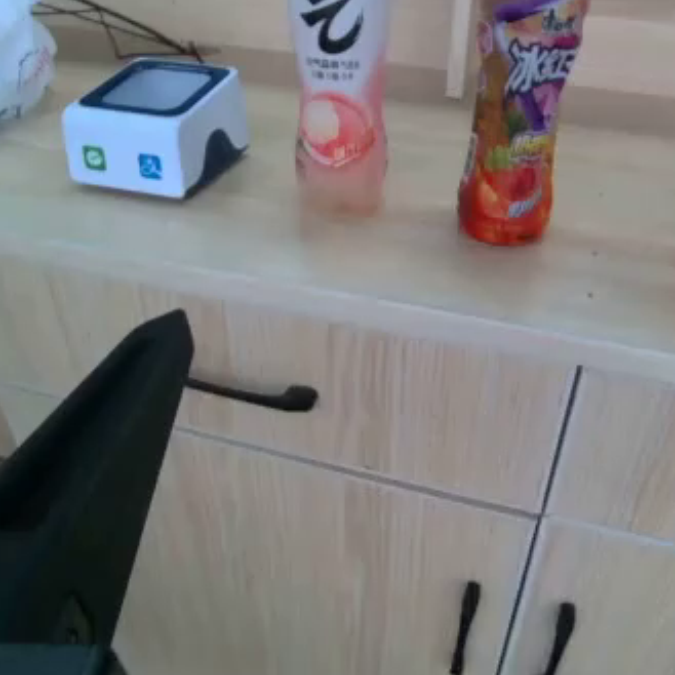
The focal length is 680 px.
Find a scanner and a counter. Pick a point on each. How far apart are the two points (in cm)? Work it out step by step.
Scanner: pixel (154, 128), depth: about 46.6 cm
Counter: pixel (637, 275), depth: about 43.8 cm
Difference in the image plane: about 34.0 cm
Depth difference = 46.6 - 43.8 = 2.8 cm
Straight-line distance = sqrt(difference in the image plane^2 + depth difference^2) = sqrt(34.0^2 + 2.8^2) = 34.1 cm
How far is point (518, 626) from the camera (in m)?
0.580
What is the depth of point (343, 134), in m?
0.445
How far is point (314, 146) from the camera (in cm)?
45.3
